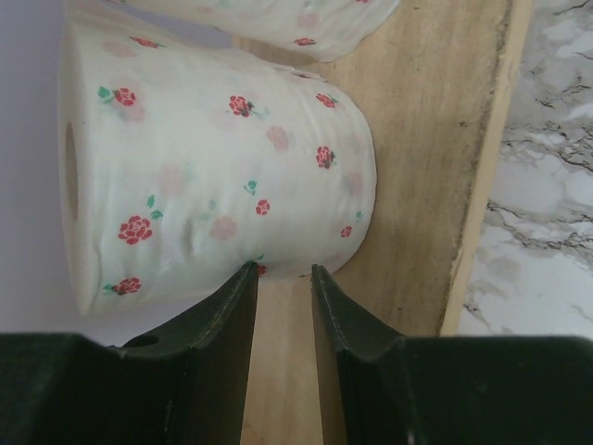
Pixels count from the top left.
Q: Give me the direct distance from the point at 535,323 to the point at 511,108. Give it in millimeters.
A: approx. 189 mm
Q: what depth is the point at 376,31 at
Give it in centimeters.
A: approx. 16.1 cm
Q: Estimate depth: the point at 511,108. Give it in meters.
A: approx. 0.314 m
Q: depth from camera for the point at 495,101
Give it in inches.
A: approx. 5.0 in
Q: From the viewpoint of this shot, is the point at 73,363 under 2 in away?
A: yep
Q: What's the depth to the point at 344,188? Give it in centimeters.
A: approx. 15.6 cm
